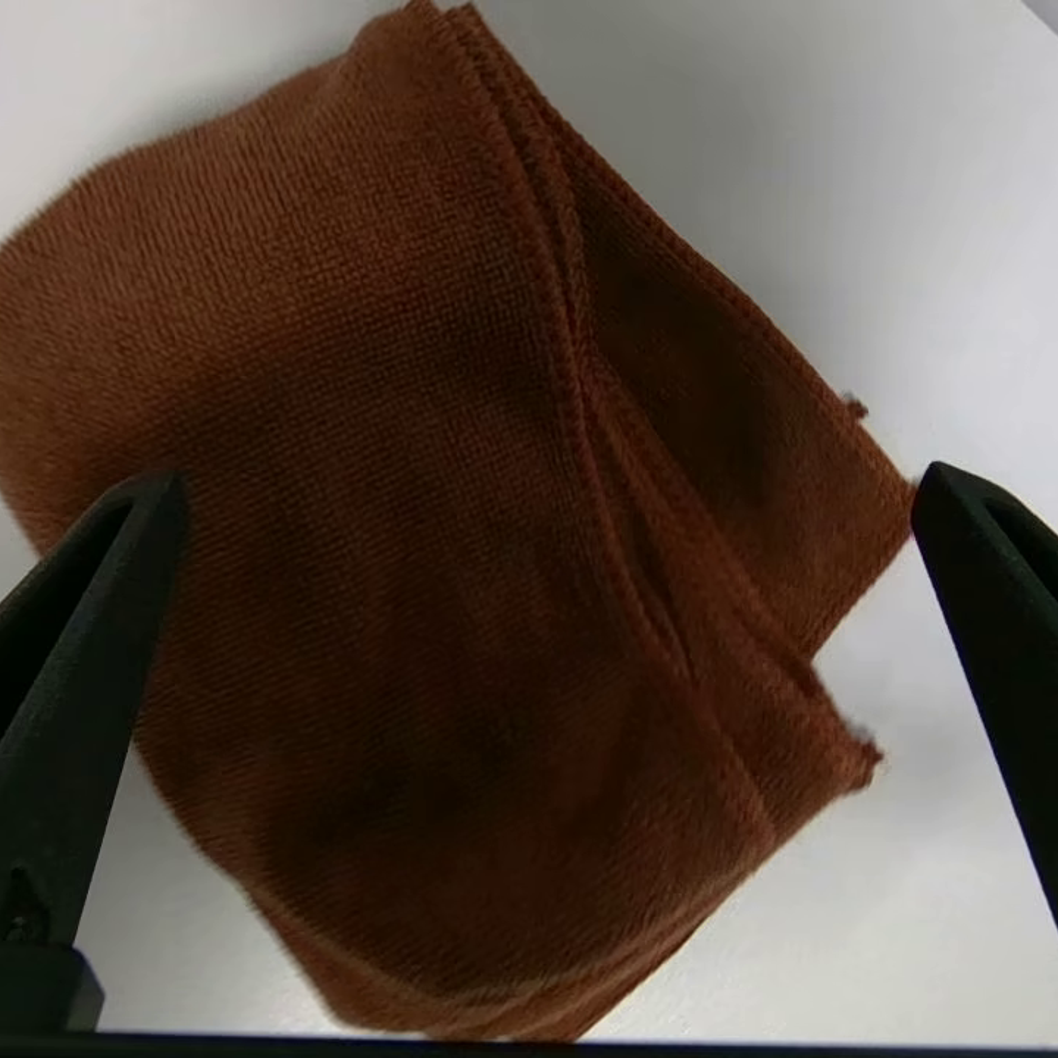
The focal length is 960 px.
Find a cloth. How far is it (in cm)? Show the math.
Location: (426, 587)
Edges: (144, 145), (738, 885)
Size in pixels = √((738 - 144)² + (885 - 145)²) = 949 px
Real size ≈ 15.4 cm
Distance from the camera = focal length × real size / size in pixels = 960 × 15.4 / 949 = 15.6 cm
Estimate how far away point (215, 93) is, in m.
0.18
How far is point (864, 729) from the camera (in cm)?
20.4
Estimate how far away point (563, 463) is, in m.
0.15
